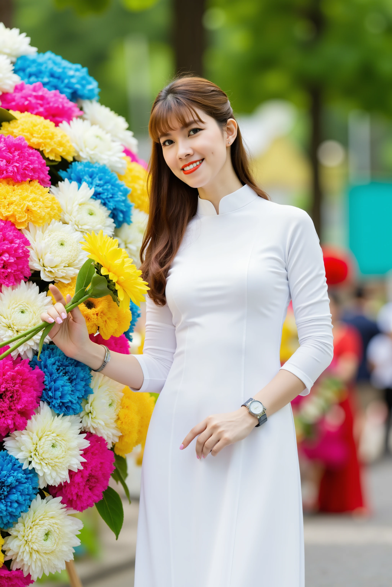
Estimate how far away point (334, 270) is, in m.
11.984
